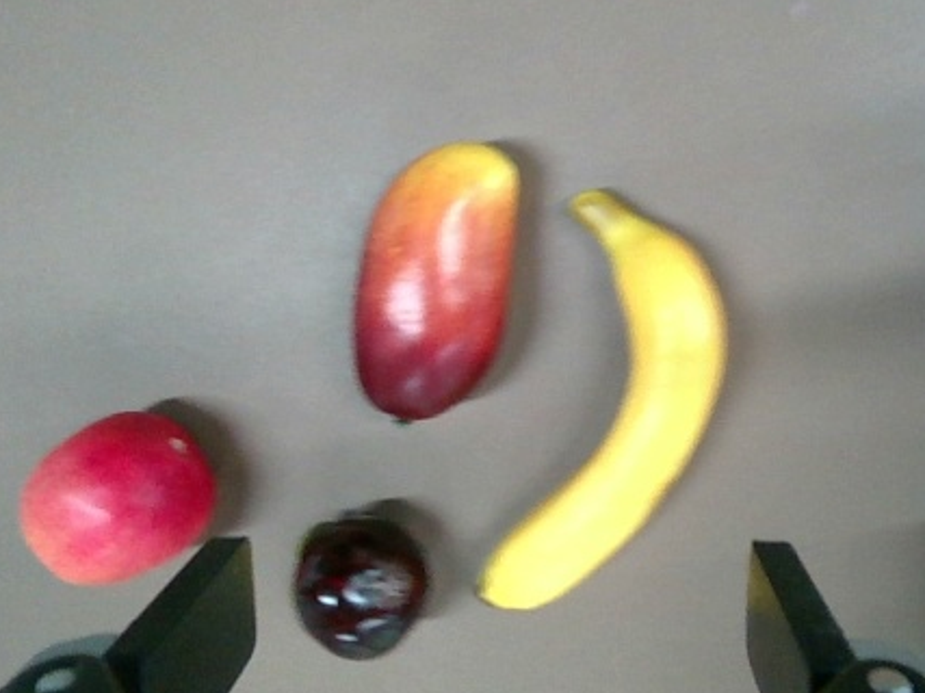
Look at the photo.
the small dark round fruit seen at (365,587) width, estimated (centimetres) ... 5.7
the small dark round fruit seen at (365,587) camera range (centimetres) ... 36.2
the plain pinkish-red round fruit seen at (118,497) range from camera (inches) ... 14.4
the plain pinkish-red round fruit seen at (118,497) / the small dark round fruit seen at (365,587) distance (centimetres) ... 11.6
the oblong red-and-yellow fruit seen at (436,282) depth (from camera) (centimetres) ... 33.6
